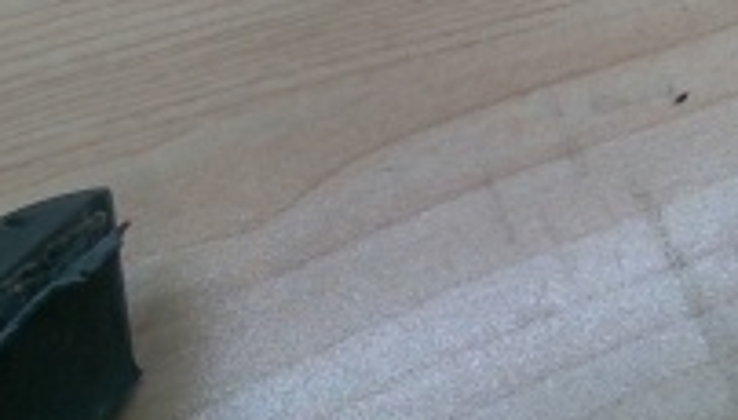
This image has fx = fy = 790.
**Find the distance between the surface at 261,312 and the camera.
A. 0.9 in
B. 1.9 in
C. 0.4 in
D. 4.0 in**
D.

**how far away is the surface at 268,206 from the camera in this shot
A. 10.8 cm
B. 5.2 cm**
A.

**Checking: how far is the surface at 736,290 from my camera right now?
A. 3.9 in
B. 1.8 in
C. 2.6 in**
A.

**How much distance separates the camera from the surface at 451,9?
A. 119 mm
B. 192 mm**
A.

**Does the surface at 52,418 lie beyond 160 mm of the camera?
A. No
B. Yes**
A.

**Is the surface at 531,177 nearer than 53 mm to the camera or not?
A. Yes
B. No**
B.

